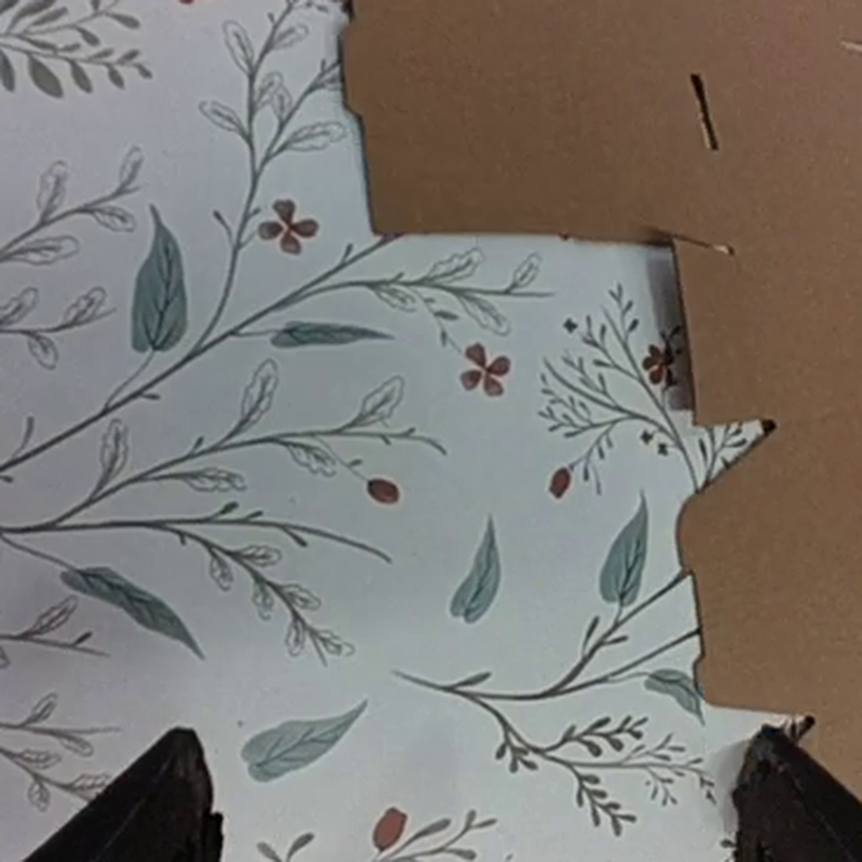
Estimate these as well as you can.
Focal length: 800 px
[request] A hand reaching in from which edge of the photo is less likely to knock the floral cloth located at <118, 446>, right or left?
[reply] right
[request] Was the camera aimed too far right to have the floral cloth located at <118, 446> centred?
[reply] yes
